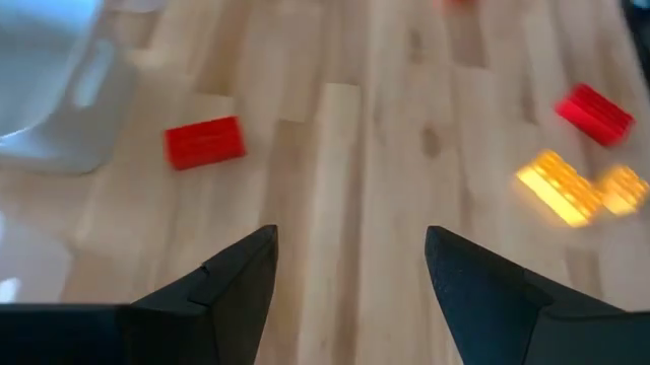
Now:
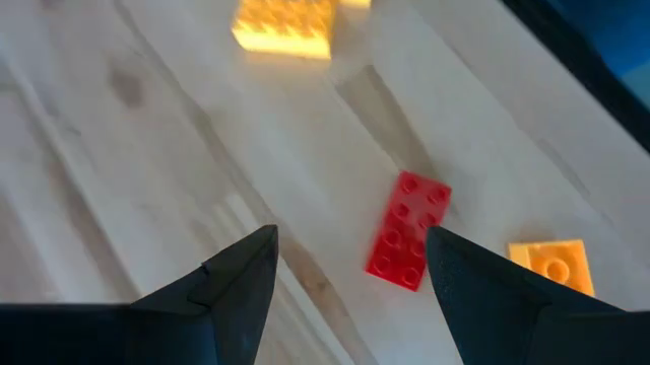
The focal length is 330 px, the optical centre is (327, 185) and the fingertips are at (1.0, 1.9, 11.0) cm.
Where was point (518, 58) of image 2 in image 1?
out of view
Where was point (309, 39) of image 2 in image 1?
[574, 208]
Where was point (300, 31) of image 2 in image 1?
[572, 201]
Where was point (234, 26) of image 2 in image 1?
[530, 165]
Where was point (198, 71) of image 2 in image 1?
[481, 169]
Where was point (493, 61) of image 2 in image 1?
out of view
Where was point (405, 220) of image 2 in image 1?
out of view
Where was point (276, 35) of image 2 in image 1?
[553, 189]
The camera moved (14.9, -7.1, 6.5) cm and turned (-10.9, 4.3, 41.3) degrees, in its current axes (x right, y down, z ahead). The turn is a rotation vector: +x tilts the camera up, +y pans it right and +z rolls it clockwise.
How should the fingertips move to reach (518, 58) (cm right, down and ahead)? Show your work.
Match in image 1: out of view, so can't triangulate
Depth ≈ 22.3 cm
Right of the camera ≈ 13.1 cm
Down from the camera ≈ -8.7 cm
Offset = (right, down, depth) − fingertips = (13.1, -8.7, 22.3) − (1.0, 1.9, 11.0) = (12.1, -10.6, 11.3) cm
Would closing now pinch that exact spot? no
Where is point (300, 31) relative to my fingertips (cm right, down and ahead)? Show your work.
Match in image 1: (572, 201)
Lens distortion: small
Without the rotation = (572, 201) rotated by (10.9, -4.3, -41.3) degrees = (478, -16)
Disparity in x = 478 − 300 = 178 px
Pixels from centre = 478 − 327 = 151 px
Depth = (focal length × move right − pixels from centre × move ahead) / disparity = (330 × 14.9 − 151 × 6.5) / 178 = (4917 − 981.5) / 178 = 3935.5 / 178 = 22.1 cm
Right of the camera = (x − centre x) × depth / focal length = (300 − 327) × 22.1 / 330 = -1.8 cm
Down from the camera = (y − centre y) × depth / focal length = (31 − 185) × 22.1 / 330 = -10.3 cm
Offset = (right, down, depth) − fingertips = (-1.8, -10.3, 22.1) − (1.0, 1.9, 11.0) = (-2.8, -12.2, 11.1) cm
Would closing now pinch that exact spot? no
